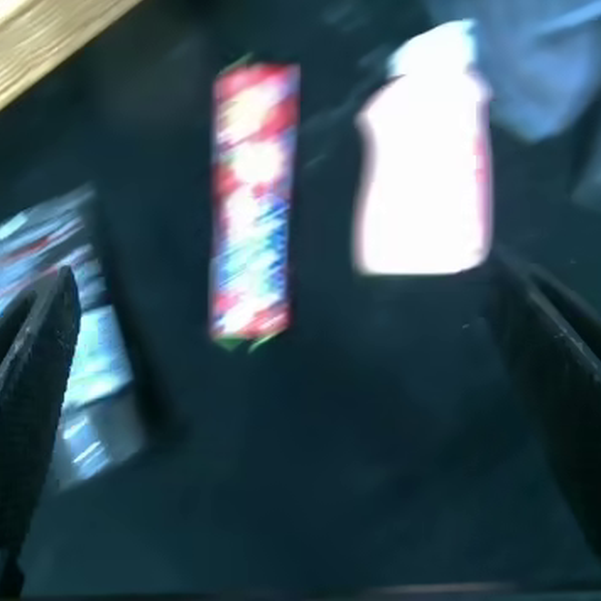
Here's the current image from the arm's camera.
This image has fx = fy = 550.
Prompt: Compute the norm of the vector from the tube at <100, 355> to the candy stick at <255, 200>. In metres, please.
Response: 0.102 m.

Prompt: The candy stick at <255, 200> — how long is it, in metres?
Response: 0.134 m.

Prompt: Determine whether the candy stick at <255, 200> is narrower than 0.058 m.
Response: Yes.

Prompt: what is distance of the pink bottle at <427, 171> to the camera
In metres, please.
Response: 0.254 m.

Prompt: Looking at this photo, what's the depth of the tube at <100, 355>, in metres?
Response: 0.248 m.

